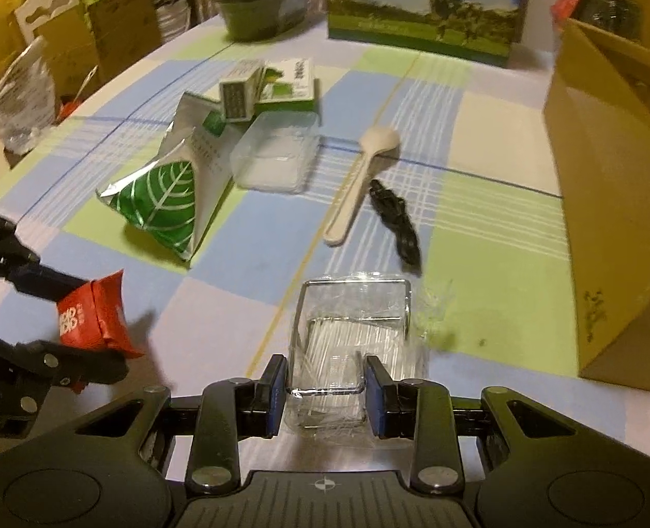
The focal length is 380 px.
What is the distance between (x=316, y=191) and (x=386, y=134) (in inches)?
3.38

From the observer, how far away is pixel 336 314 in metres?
0.160

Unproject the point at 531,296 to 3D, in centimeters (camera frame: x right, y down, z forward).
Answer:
(13.8, 2.1, 23.2)

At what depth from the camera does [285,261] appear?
0.256 metres

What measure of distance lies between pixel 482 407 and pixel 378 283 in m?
0.090

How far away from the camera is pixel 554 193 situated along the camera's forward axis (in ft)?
0.979

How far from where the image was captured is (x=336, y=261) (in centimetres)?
25.5

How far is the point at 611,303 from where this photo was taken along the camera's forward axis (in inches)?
6.67

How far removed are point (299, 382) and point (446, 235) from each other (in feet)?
0.572

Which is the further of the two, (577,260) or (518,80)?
(518,80)

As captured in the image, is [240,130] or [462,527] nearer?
[462,527]

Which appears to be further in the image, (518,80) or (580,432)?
(518,80)

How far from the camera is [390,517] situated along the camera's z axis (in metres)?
0.048

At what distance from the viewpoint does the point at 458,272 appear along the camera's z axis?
0.247 m

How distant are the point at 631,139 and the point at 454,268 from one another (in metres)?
0.145

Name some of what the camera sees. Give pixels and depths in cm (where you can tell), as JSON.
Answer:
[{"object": "black cable", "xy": [396, 219]}, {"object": "white plastic spoon", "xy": [358, 186], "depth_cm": 29.3}, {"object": "clear plastic box", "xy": [350, 349]}]

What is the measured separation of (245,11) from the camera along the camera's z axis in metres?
0.484

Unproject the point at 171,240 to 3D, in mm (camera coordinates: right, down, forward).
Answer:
(-106, -17, 254)
